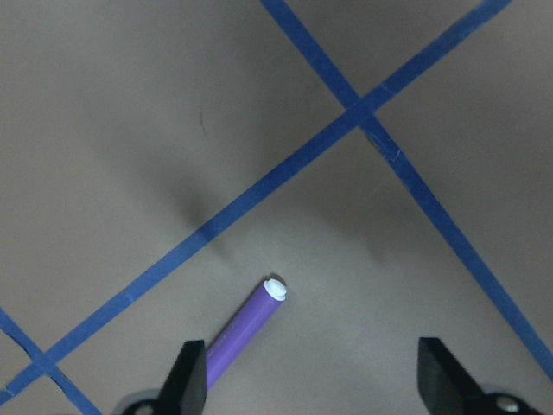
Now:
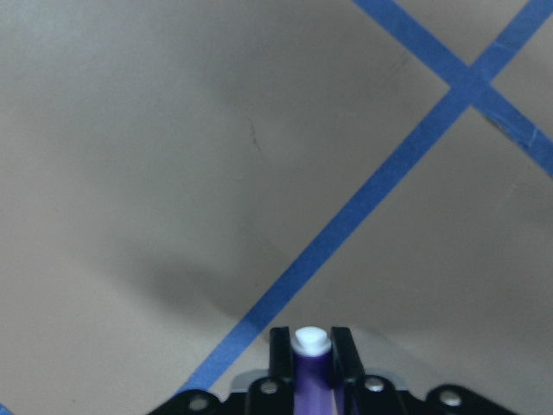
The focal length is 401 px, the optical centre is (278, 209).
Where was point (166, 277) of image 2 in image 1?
[121, 210]
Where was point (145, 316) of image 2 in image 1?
[101, 236]
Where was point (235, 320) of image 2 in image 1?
[167, 250]
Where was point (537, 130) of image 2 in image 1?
[400, 151]
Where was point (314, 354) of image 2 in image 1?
moved
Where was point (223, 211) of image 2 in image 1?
[171, 169]
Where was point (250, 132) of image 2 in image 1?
[199, 115]
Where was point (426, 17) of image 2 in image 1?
[337, 57]
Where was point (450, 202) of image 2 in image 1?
[332, 191]
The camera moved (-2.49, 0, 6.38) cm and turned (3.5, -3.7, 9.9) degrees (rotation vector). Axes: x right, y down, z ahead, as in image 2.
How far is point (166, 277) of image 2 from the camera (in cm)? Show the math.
Same point in image 1: (121, 210)
Lens distortion: small
Corrected for the turn = (121, 210) rotated by (-3.5, 3.7, -9.9) degrees = (154, 258)
Parallax in y = 258 - 277 = -19 px
Pixels from centre = 258 - 209 = 49 px
Depth = (focal length · move down - pixels from centre · move ahead) / parallax = (401 · 0 - 49 · 6.38) / (-19) = (0 - 312.62) / (-19) = -312.62 / (-19) = 16.5 cm
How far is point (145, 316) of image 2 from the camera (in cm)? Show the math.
Same point in image 1: (101, 236)
Lens distortion: small
Corrected for the turn = (101, 236) rotated by (-3.5, 3.7, -9.9) degrees = (139, 287)
Parallax in y = 287 - 316 = -29 px
Pixels from centre = 287 - 209 = 78 px
Depth = (focal length · move down - pixels from centre · move ahead) / parallax = (401 · 0 - 78 · 6.38) / (-29) = (0 - 497.64) / (-29) = -497.64 / (-29) = 17.2 cm
